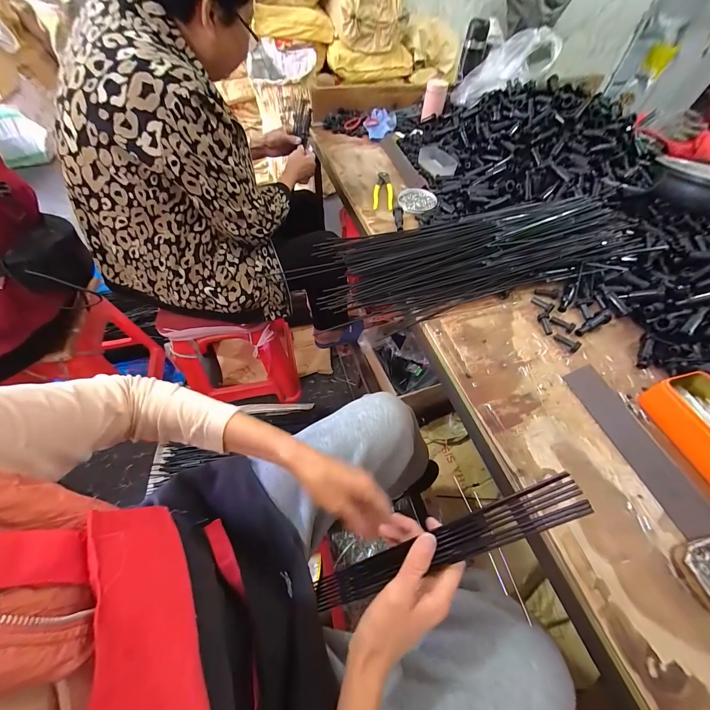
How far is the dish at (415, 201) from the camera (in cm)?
73.1
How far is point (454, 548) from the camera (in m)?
0.31
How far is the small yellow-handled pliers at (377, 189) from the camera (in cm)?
75.5
